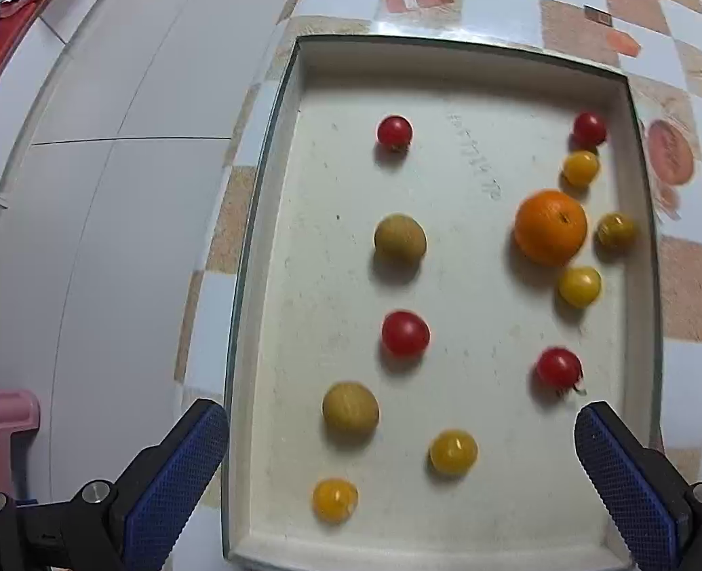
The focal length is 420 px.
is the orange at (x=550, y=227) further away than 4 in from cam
Yes

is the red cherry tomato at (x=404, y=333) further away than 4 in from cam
Yes

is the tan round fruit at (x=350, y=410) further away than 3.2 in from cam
Yes

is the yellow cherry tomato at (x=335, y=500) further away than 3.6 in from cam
Yes

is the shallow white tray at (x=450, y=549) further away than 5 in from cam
Yes

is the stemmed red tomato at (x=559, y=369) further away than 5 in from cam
Yes

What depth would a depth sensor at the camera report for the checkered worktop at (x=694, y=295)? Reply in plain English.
The distance from the camera to the checkered worktop at (x=694, y=295) comes out to 7.7 in.

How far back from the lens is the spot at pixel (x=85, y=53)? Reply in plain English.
The depth at the spot at pixel (x=85, y=53) is 42.6 in.

